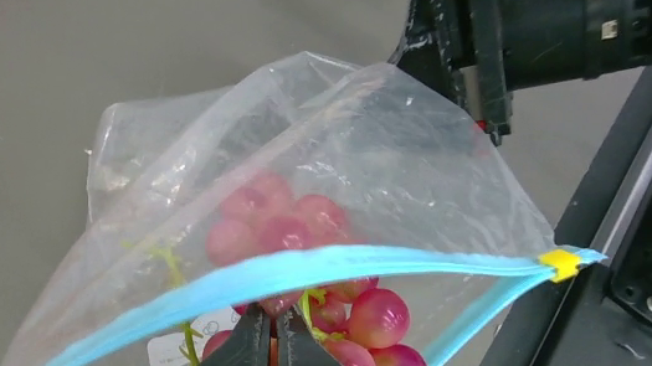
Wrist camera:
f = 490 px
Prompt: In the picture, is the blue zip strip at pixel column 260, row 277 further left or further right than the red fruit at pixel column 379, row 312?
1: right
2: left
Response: 2

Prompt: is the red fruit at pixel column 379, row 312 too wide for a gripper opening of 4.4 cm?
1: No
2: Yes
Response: 1

